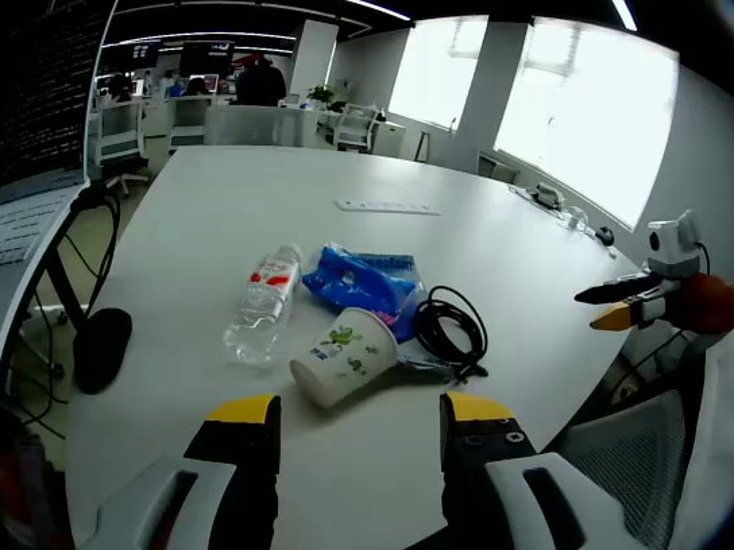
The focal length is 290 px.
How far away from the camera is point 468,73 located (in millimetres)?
2822

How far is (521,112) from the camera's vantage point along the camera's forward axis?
7.600ft

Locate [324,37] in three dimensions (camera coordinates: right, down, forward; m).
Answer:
(-0.853, -4.945, 4.338)

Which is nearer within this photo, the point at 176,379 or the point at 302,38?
the point at 176,379

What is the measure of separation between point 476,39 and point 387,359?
13.533 feet

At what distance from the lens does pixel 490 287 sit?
488mm

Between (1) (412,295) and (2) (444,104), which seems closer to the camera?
(1) (412,295)

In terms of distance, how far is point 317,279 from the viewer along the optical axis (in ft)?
1.139

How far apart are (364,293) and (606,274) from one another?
1.034 metres

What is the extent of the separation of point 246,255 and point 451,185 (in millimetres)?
916

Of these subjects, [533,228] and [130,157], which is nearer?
[533,228]

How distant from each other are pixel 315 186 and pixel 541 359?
2.039 ft

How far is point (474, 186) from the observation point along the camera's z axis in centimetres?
120.6

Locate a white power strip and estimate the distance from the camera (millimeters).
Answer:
[386,204], 695 millimeters

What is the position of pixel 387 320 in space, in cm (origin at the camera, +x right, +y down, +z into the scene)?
(2.4, 5.1, 31.9)

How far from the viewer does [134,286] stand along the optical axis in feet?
0.908

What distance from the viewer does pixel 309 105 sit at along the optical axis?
2.972m

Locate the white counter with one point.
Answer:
(321, 237)

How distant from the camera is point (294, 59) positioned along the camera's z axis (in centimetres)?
445.9
